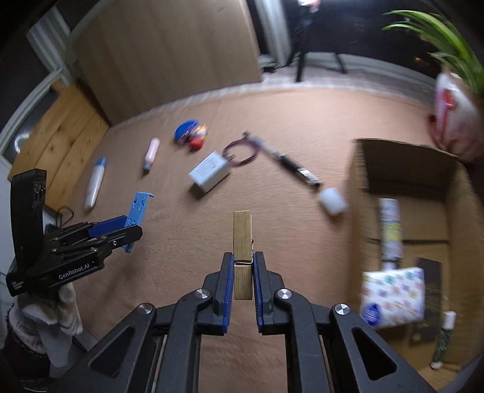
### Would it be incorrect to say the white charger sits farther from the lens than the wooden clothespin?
no

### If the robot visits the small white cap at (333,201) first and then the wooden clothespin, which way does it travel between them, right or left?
left

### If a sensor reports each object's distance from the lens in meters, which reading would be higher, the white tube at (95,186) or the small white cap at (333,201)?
the white tube

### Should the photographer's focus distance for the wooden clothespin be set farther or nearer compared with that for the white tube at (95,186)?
nearer

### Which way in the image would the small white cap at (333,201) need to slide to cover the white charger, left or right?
left

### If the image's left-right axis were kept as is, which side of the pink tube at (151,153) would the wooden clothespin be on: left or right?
right

